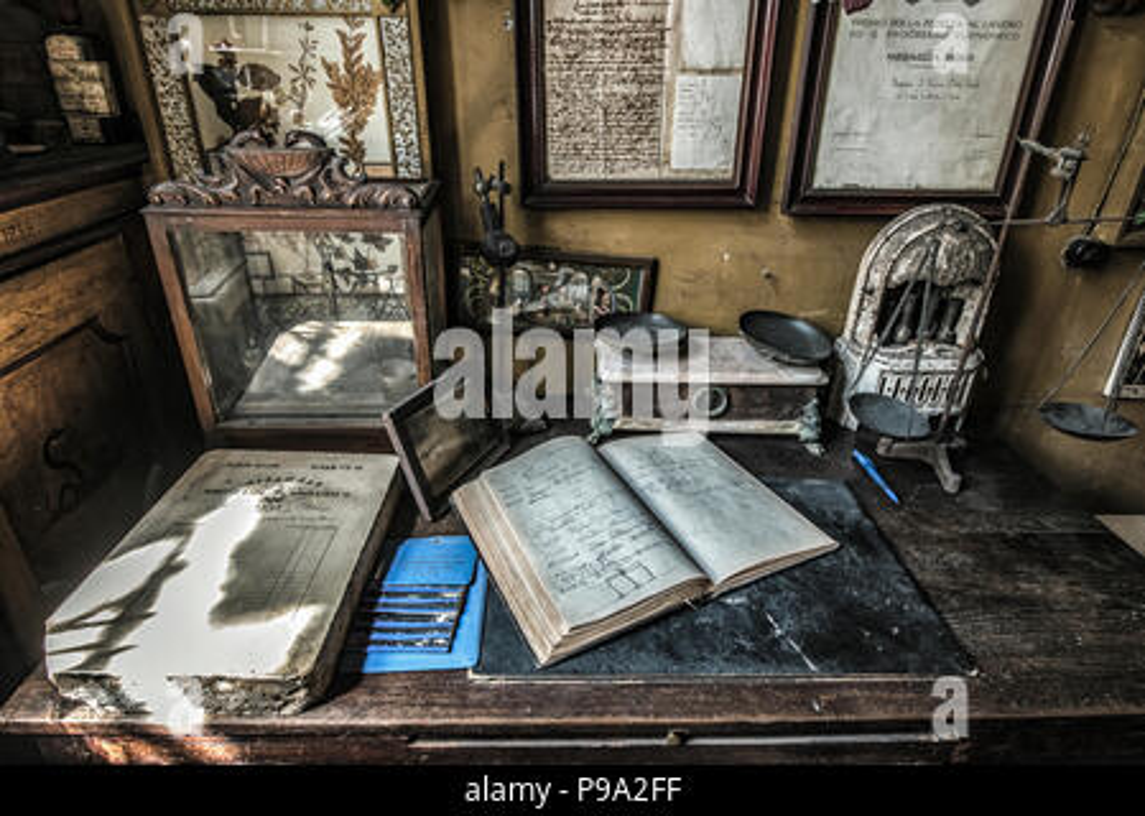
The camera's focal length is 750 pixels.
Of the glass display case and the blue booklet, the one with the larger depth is the glass display case.
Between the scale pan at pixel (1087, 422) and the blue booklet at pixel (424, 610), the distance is 30.5 inches.
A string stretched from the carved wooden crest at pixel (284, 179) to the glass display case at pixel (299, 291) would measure 6.6 inches.
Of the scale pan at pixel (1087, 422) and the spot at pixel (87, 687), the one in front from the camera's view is the spot at pixel (87, 687).
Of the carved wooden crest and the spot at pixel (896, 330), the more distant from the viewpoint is the spot at pixel (896, 330).
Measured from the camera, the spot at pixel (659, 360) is 40.7 inches away.
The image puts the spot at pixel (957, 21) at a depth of 38.2 inches.
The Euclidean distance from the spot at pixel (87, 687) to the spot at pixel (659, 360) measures 28.9 inches.
